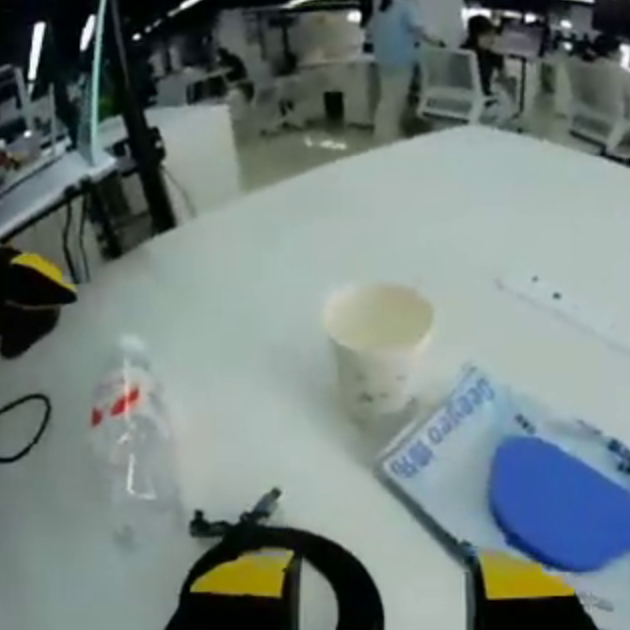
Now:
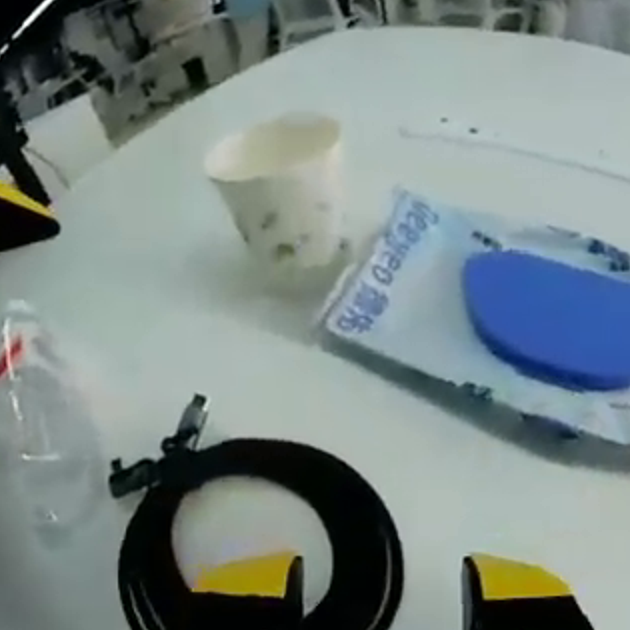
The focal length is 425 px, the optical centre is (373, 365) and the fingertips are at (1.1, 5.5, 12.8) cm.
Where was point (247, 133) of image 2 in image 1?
[357, 289]
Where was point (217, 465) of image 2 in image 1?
[275, 539]
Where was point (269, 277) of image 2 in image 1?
[350, 408]
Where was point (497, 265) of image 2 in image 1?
[524, 449]
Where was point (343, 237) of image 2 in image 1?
[413, 396]
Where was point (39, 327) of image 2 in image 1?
[152, 378]
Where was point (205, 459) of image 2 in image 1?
[267, 533]
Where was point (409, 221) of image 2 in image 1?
[468, 395]
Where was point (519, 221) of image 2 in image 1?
[557, 411]
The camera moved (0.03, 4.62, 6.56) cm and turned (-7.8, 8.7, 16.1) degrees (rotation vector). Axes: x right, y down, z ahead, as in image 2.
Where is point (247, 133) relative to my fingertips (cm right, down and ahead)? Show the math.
In image 1: (357, 289)
Lens distortion: too large to triangulate
Estimated depth ≈ 19.8 cm
Right of the camera ≈ -6.8 cm
Down from the camera ≈ -12.6 cm
From the fingertips = (right, down, depth) − fingertips = (-6.8, -12.6, 19.8) − (1.1, 5.5, 12.8) = (-7.9, -18.1, 7.0) cm
Between the fingers? no
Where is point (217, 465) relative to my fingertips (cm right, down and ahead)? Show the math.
In image 1: (275, 539)
Lens distortion: too large to triangulate
Estimated depth ≈ 16.4 cm
Right of the camera ≈ -6.5 cm
Down from the camera ≈ 4.1 cm
From the fingertips = (right, down, depth) − fingertips = (-6.5, 4.1, 16.4) − (1.1, 5.5, 12.8) = (-7.6, -1.4, 3.6) cm
Between the fingers? no
